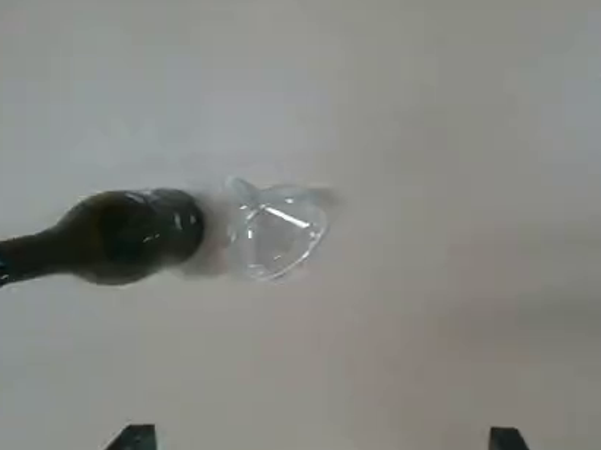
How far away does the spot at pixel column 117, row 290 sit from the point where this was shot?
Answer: Its depth is about 65.8 centimeters.
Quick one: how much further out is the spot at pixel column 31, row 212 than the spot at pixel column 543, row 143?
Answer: Looks like 9.1 centimeters.
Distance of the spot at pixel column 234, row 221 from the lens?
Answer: Depth: 63.0 centimeters.
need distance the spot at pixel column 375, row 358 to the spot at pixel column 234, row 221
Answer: About 21.6 centimeters.
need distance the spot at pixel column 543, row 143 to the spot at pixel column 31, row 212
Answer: It's about 56.6 centimeters.
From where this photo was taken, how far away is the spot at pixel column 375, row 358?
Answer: I'd say 61.9 centimeters.
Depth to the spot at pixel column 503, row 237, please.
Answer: The depth is 58.8 centimeters.
